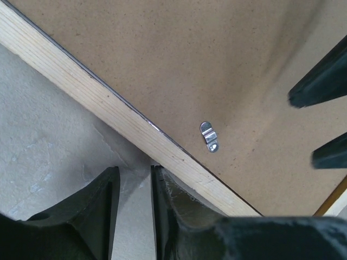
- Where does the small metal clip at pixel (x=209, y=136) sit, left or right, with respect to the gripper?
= right
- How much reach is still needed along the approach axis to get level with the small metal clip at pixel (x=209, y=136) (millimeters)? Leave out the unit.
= 21
